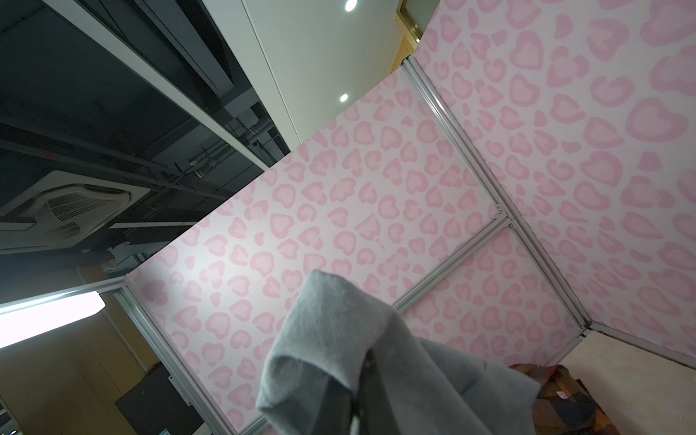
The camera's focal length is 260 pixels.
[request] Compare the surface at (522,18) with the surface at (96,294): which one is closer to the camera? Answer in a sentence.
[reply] Checking the surface at (522,18) against the surface at (96,294), the one with less depth is the surface at (522,18).
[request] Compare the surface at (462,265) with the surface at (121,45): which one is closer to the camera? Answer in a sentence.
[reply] Checking the surface at (462,265) against the surface at (121,45), the one with less depth is the surface at (462,265).
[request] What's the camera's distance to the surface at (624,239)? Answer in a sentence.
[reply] Seen from the camera, the surface at (624,239) lies at a depth of 55.5 centimetres.
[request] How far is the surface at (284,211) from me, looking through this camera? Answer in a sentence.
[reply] By my estimate, the surface at (284,211) is 79.6 centimetres from the camera.
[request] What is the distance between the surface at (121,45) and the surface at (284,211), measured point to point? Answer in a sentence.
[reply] The surface at (121,45) and the surface at (284,211) are 132.8 centimetres apart.
